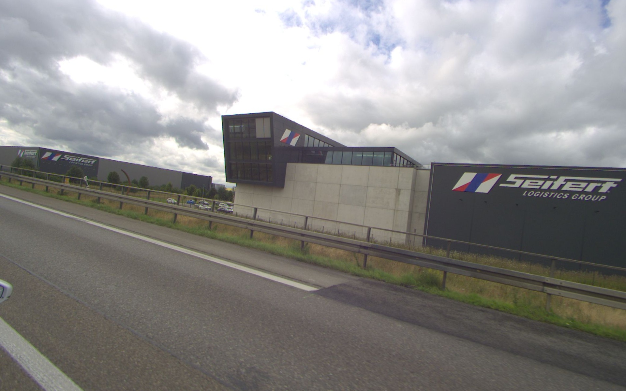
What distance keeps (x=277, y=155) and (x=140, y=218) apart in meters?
62.4

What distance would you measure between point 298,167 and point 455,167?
34221 millimetres

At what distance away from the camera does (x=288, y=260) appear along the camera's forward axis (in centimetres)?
842

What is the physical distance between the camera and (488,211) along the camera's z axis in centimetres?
5365

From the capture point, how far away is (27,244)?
6.15m

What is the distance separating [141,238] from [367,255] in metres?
5.98

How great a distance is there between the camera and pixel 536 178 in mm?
50346

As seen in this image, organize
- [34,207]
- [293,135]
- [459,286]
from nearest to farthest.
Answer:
1. [34,207]
2. [459,286]
3. [293,135]

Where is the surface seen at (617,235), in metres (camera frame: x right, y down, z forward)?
(42.27, 4.15, 44.89)

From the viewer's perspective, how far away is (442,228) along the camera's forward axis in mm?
57435

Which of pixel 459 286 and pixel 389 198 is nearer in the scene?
pixel 459 286

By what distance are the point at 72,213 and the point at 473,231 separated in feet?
184

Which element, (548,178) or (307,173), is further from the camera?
(307,173)

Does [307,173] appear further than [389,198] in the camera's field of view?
Yes

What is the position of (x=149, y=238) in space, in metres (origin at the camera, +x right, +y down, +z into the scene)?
(-4.40, 0.88, 8.60)

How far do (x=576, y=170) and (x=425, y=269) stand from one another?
5419 centimetres

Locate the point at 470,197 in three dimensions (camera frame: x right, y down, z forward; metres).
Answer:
(26.81, -1.14, 55.28)

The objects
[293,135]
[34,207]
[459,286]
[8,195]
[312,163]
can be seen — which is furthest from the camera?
[293,135]

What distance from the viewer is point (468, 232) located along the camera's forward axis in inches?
2168

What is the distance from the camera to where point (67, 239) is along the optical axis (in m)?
7.09

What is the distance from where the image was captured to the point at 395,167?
206 ft

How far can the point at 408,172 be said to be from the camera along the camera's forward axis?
2414 inches

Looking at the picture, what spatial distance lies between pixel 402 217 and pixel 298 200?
81.4 ft
